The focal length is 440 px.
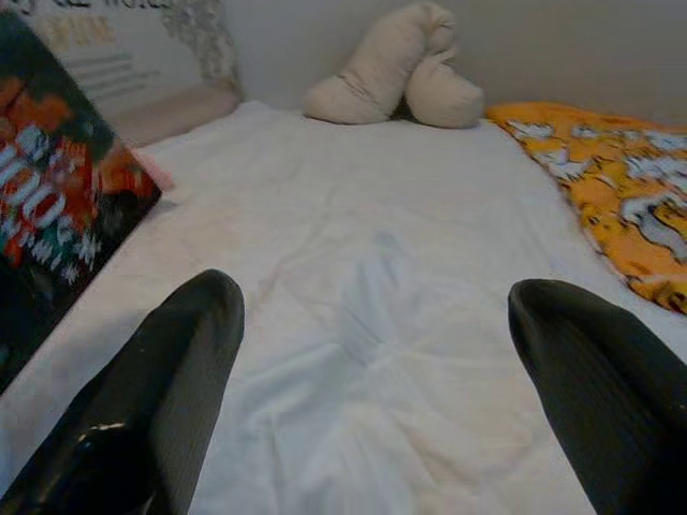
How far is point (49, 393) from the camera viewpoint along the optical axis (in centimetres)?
30.7

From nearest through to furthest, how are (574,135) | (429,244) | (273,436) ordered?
1. (273,436)
2. (429,244)
3. (574,135)

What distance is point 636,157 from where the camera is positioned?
864 millimetres

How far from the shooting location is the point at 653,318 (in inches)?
16.15

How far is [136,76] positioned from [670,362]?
102.5 centimetres

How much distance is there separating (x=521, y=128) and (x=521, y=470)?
3.167 ft

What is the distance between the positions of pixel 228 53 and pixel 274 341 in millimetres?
1141

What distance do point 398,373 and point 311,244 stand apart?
23.1 centimetres

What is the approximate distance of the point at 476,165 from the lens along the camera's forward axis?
827mm

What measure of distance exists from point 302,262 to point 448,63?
0.852m

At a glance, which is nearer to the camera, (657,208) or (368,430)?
(368,430)

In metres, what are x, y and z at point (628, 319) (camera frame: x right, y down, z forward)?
(0.049, 0.011, 0.074)

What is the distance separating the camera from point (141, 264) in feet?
1.498

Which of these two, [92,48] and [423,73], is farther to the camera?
[423,73]

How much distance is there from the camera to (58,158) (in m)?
0.263

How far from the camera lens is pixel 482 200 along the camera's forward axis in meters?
0.671

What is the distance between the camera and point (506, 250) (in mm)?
525

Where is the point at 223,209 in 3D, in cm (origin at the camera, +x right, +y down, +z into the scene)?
(-16.0, -6.4, 59.8)

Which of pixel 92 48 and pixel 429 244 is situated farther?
pixel 92 48

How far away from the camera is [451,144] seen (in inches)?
37.25

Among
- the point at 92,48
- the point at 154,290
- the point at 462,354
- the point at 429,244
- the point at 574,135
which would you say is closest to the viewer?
the point at 462,354

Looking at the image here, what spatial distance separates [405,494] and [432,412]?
0.189 feet

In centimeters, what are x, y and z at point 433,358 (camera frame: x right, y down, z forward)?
(7.1, 7.9, 33.8)
